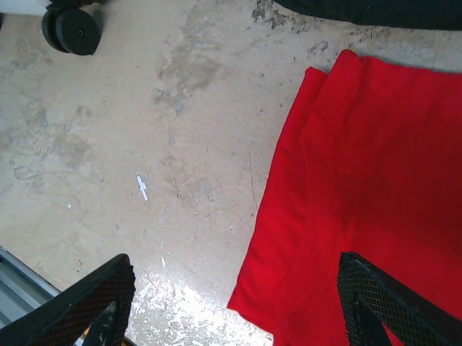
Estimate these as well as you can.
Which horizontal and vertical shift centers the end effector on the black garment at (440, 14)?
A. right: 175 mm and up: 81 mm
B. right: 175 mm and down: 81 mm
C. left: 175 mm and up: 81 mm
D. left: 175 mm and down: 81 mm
A
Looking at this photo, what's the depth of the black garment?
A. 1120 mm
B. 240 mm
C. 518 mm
B
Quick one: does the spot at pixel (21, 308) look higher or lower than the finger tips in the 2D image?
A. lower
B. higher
A
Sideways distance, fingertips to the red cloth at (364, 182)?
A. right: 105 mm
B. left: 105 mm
A
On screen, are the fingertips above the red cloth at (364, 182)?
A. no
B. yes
A
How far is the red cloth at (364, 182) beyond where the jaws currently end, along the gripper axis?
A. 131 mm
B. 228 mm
A
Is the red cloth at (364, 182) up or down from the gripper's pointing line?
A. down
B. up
A
